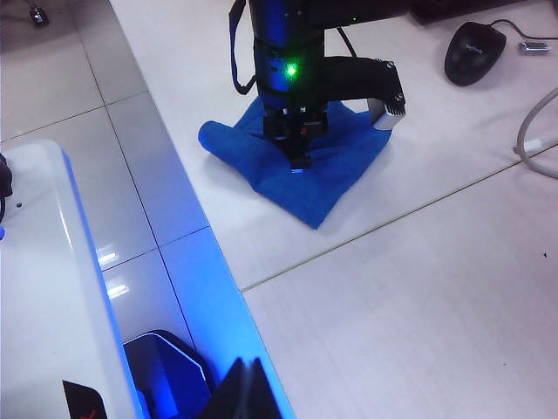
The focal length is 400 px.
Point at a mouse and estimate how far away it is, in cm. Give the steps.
Pixel: (475, 51)
Opposite edges: (450, 82), (491, 25)
Size in pixels = √((491 − 450)² + (82 − 25)²) = 70 px
Real size ≈ 9.3 cm
Depth = focal length × real size ÷ size in pixels = 400 × 9.3 ÷ 70 = 53.1 cm
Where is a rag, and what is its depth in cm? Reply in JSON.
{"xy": [327, 187], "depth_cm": 42.1}
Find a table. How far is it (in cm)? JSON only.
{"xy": [436, 289], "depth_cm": 38.3}
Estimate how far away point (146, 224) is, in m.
1.212
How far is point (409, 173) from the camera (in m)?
0.443
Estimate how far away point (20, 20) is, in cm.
161.4
